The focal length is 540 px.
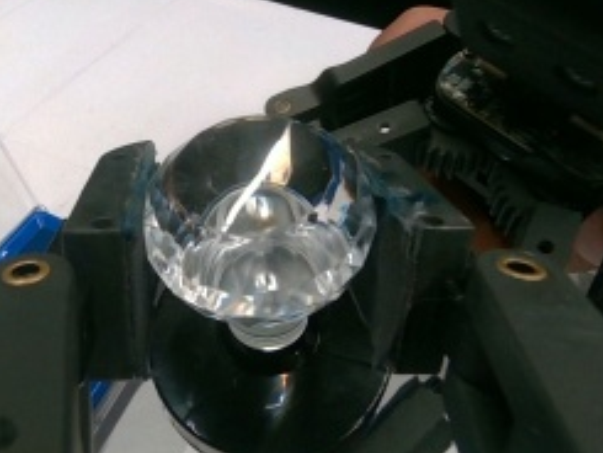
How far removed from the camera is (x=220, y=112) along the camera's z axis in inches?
14.34

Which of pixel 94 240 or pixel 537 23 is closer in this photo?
pixel 94 240

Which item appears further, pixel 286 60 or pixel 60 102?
pixel 286 60

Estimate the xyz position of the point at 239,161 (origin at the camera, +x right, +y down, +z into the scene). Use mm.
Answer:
(-10, -10, 86)

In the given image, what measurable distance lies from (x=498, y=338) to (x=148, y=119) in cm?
31.4

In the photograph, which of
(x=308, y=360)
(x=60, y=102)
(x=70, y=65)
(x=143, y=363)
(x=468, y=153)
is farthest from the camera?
(x=70, y=65)

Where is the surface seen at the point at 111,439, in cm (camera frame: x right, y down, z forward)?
(-7.5, 8.5, 20.4)

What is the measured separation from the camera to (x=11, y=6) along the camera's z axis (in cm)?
41.2

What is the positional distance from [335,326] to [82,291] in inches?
2.05

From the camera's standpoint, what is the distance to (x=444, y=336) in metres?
0.090

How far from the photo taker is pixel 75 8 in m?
0.426

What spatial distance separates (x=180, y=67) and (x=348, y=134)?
280 millimetres

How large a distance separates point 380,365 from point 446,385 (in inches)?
0.80

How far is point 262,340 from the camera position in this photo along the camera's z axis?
9.7 centimetres

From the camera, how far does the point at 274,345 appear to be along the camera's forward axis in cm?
9.8

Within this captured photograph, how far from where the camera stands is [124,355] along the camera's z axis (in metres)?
0.082

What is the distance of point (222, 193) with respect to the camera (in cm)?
8.3
